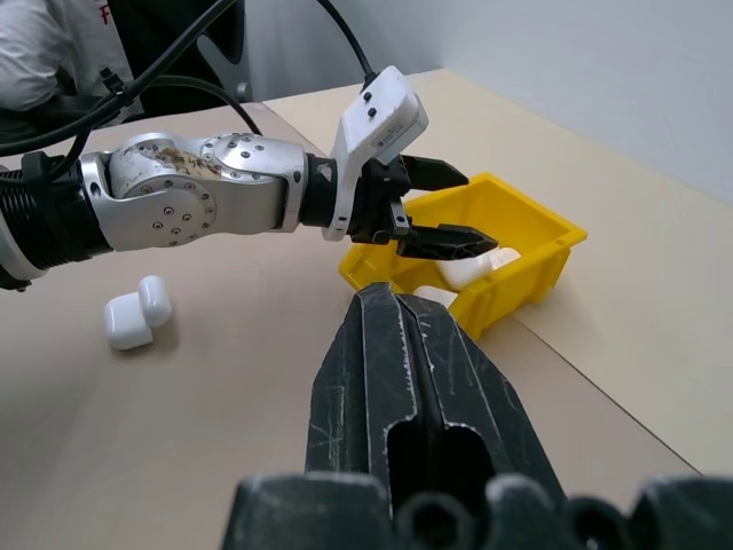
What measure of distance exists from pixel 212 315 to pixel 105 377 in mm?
89

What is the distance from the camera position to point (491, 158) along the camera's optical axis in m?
0.628

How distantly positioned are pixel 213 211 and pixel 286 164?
0.053 m

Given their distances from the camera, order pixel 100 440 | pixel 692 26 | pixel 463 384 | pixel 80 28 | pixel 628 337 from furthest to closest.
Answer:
pixel 80 28
pixel 692 26
pixel 628 337
pixel 100 440
pixel 463 384

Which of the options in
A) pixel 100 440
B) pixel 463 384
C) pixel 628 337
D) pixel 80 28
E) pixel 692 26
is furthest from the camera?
pixel 80 28

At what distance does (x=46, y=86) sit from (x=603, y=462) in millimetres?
1068

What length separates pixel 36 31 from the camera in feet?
2.725

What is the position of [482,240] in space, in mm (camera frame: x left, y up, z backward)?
(-90, 26, -332)

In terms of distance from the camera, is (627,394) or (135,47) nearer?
(627,394)

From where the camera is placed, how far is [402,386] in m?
0.062

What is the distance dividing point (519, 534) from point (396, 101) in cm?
23.6

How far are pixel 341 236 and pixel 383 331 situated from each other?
24.4 centimetres

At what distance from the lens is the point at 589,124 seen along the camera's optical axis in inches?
25.70

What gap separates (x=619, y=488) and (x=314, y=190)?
0.279m

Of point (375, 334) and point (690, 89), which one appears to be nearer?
point (375, 334)

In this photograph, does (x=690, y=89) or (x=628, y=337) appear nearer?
(x=628, y=337)

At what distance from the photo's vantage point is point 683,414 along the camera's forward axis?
34.1cm

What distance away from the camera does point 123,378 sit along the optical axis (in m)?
0.327

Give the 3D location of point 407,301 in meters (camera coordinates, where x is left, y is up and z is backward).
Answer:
(-0.009, -0.005, -0.083)

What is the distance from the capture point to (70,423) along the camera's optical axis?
299 millimetres

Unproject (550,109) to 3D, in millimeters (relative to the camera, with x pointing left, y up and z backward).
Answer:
(-294, 256, -695)

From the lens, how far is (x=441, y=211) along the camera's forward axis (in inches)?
16.19

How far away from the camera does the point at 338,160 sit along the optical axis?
29.0cm
